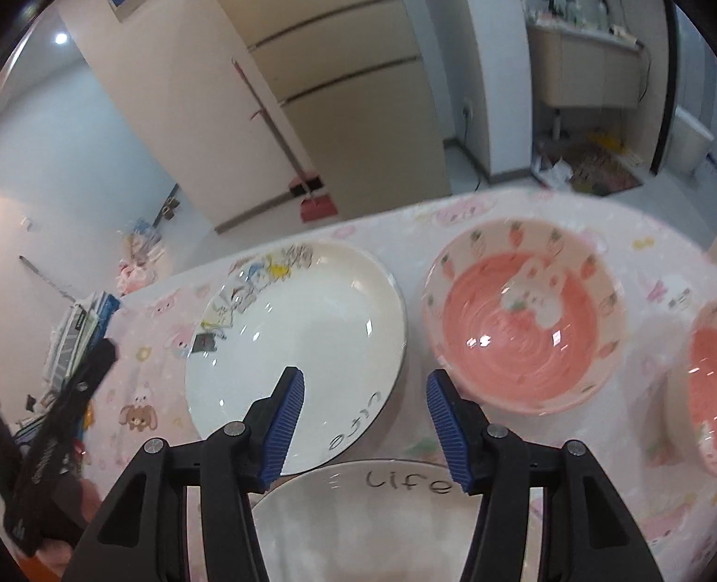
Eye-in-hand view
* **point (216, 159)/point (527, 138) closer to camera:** point (527, 138)
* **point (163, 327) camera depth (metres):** 0.318
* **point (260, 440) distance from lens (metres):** 0.072
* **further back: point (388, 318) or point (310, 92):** point (310, 92)
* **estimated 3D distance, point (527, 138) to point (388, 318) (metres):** 1.346
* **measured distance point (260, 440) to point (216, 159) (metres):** 1.680
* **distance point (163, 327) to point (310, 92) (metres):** 0.866
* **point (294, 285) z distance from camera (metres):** 0.269
